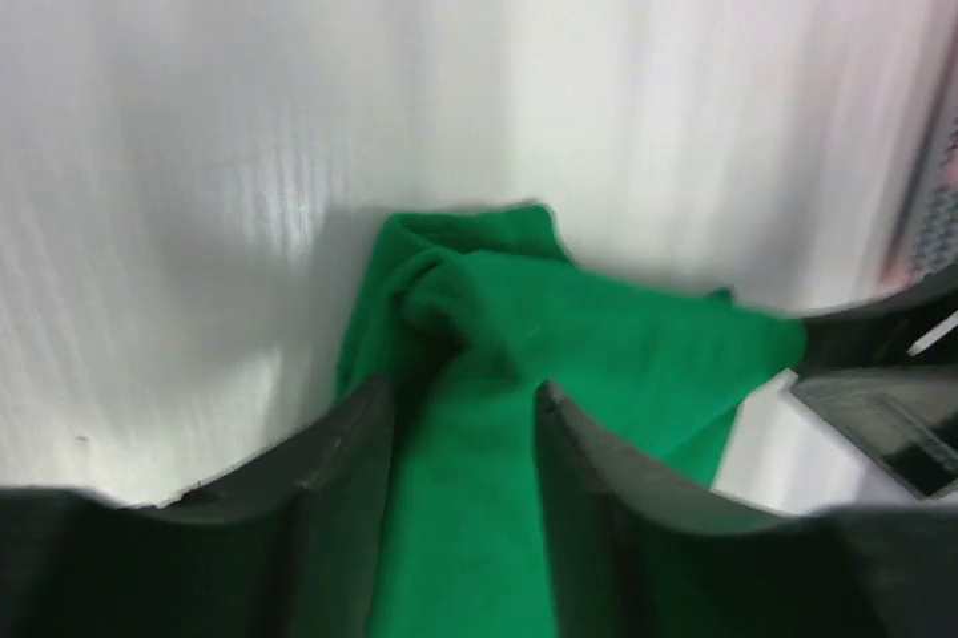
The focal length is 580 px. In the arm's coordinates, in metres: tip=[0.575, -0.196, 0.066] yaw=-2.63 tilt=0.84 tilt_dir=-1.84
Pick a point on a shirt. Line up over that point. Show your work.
Shirt: pixel (628, 352)
Where the gripper would land: (408, 367)
Gap right in the image ≈ 0.093 m
Gap up in the image ≈ -0.014 m, ignoring height (the point only appears above the landing spot because of the viewpoint)
Image right, in the arm's axes = (cos(yaw), sin(yaw)) = (cos(-2.63), sin(-2.63)) = (-0.872, -0.490)
Image up, in the arm's axes = (-sin(yaw), cos(yaw)) = (0.490, -0.872)
Move = gap right × image right + gap up × image up = 0.093 × (-0.872, -0.490) + (-0.014) × (0.490, -0.872) = (-0.088, -0.033) m
New position = tip + move = (0.575, -0.196) + (-0.088, -0.033) = (0.487, -0.229) m
Length of the move = √((-0.088)² + (-0.033)²) = 0.094 m
Lined up before the move (within 0.02 m)? 0.094 ≥ 0.02, so no
